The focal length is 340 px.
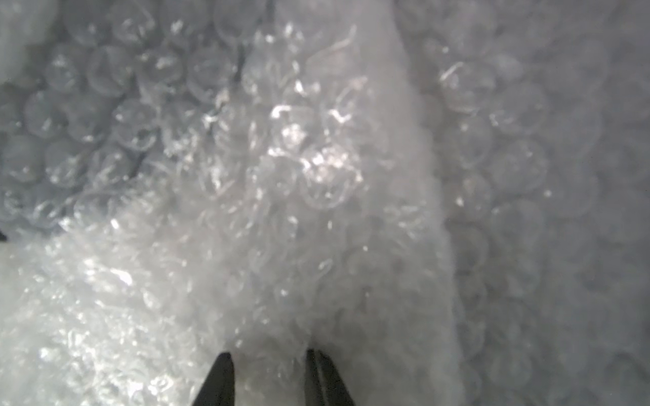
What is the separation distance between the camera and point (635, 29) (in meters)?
0.068

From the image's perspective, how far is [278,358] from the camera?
0.093m

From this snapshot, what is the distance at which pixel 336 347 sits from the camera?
0.301 feet

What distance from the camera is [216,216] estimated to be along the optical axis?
3.30 inches

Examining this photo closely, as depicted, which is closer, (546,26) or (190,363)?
(546,26)

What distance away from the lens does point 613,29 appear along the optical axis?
68mm

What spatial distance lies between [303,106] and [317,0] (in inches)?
0.79

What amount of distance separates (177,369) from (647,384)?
113 millimetres

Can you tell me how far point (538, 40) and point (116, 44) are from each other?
8.7cm

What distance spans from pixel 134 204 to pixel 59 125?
2.4 cm

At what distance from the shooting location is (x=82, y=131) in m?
0.074

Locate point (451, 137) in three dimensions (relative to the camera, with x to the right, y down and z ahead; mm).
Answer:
(27, -13, 76)

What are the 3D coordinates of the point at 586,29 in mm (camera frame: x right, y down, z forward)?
(49, -31, 68)

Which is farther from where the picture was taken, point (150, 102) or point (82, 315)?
point (82, 315)

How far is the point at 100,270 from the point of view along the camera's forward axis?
9.0cm

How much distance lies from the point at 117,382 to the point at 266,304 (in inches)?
2.19

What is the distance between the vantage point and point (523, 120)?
0.074 meters

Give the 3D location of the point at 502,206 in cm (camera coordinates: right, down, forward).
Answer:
(3.8, 0.0, 8.0)

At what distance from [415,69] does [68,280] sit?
105 millimetres

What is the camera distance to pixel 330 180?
7.9 cm
